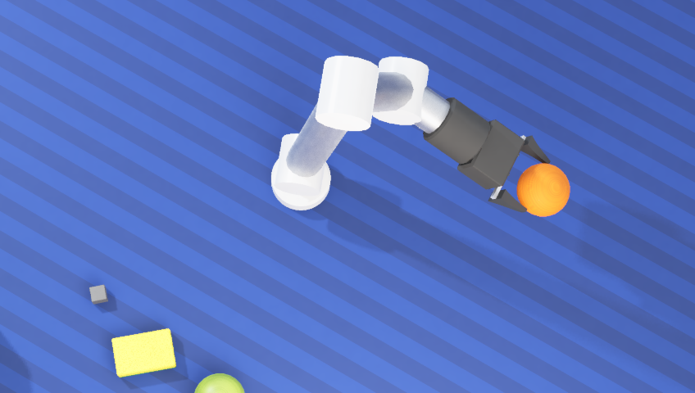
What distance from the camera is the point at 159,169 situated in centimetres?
250.1

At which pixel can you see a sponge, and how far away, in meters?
(143, 353), 2.401 meters

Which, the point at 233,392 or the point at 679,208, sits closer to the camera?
the point at 233,392

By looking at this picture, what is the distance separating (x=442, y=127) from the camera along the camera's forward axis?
222.6 cm

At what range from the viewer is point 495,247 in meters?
2.490

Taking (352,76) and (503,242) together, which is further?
(503,242)

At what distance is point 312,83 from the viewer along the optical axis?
100.27 inches

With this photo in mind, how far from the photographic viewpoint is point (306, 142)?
7.256 feet

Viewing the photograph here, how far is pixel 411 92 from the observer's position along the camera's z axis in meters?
2.199

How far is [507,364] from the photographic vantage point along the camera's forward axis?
2.445 metres

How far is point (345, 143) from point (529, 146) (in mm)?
353

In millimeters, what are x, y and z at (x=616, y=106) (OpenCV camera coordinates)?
(441, -147, 2556)

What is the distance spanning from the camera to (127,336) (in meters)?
2.408

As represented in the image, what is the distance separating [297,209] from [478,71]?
38.0 cm

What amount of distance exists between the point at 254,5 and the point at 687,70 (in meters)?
0.723

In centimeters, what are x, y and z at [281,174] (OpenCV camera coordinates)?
(-10.0, -3.3, 237.5)

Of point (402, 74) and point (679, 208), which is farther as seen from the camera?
point (679, 208)

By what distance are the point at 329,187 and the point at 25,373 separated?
554mm
